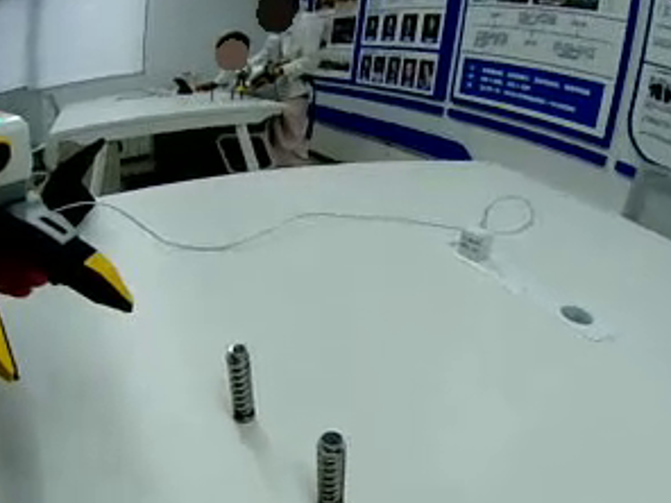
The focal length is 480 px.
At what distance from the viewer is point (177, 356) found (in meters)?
0.38

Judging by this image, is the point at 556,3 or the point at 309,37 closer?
the point at 556,3

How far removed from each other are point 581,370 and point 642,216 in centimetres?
74.9

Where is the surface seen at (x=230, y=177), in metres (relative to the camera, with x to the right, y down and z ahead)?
(-0.207, -0.149, 0.924)

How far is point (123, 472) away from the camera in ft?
0.86

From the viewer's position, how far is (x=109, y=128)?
196.6 cm

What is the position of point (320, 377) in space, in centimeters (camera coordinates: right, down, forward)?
(-1.2, 9.8, 36.6)

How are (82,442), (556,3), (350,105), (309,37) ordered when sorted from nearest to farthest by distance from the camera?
(82,442), (556,3), (309,37), (350,105)

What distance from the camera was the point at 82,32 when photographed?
149.13 inches

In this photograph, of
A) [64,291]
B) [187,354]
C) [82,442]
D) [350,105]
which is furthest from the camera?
[350,105]

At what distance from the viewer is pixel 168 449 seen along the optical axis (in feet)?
0.94

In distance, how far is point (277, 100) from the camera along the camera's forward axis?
264.2 cm

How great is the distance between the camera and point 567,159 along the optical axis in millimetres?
2274

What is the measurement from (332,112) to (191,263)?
12.913ft

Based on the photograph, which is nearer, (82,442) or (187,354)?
(82,442)

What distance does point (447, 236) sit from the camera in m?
0.68

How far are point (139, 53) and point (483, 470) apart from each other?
4.88 metres

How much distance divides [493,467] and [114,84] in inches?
191.06

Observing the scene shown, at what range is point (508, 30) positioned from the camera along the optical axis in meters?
2.45

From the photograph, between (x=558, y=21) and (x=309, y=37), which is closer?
(x=558, y=21)

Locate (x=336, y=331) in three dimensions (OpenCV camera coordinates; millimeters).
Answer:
(1, 72, 427)

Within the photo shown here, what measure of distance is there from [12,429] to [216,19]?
4913 millimetres

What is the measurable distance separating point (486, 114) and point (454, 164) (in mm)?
1743
